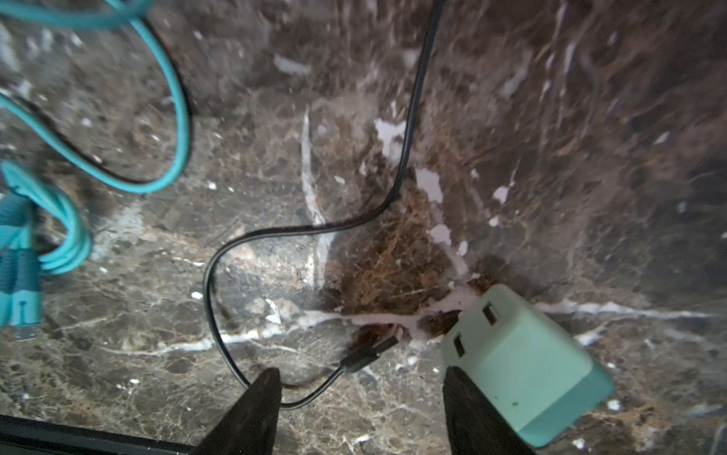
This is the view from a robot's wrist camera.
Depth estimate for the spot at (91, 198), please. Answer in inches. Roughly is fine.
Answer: 5 in
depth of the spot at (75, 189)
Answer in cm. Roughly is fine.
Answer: 12 cm
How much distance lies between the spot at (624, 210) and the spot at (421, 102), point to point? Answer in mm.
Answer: 89 mm
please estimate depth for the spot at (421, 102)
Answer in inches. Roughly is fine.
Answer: 4 in
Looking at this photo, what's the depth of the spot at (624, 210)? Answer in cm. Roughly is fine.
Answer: 10 cm
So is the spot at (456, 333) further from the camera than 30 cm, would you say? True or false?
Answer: false
